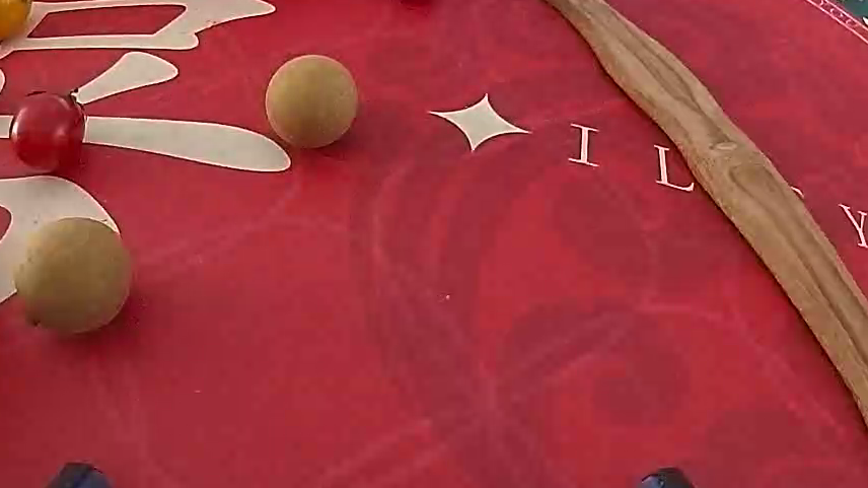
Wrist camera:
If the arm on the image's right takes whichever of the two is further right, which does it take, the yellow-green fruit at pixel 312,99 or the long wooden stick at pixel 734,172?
the long wooden stick
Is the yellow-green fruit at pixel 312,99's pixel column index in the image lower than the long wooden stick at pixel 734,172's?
yes
